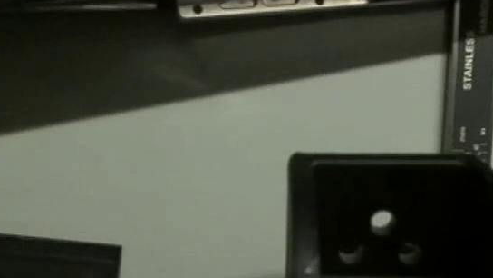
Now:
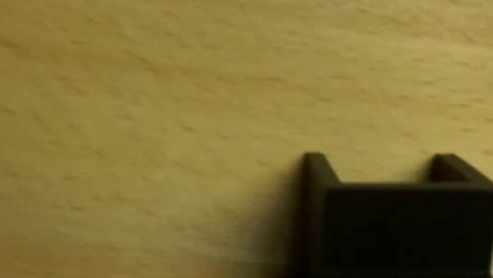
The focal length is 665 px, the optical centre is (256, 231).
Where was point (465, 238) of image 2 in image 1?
moved
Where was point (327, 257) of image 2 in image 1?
moved
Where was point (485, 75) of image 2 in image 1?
out of view
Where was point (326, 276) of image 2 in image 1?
moved
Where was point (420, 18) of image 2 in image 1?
out of view
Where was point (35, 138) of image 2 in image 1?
out of view
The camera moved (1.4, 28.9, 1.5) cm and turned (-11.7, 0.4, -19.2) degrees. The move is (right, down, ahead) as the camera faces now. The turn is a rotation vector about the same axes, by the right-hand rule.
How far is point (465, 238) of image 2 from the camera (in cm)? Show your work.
In image 1: it moved, so can't triangulate
Estimated depth ≈ 13.4 cm
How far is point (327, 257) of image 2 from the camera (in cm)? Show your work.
In image 1: it moved, so can't triangulate
Estimated depth ≈ 13.5 cm
